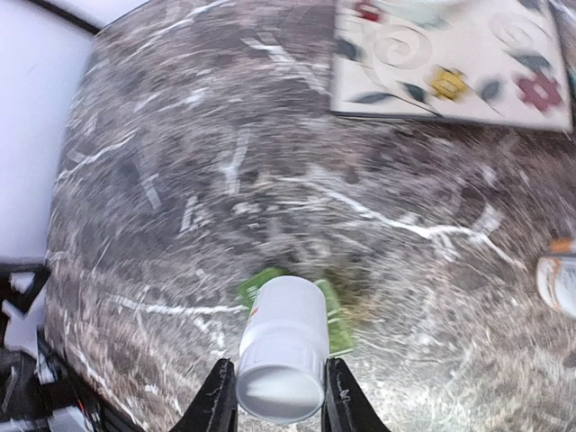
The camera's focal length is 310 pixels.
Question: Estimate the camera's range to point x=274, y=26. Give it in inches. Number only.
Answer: 12.1

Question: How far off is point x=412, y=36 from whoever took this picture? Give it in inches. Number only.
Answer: 8.9

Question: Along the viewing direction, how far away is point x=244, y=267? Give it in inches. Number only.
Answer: 11.4

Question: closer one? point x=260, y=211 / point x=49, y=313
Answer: point x=260, y=211

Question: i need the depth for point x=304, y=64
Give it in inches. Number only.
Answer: 11.2

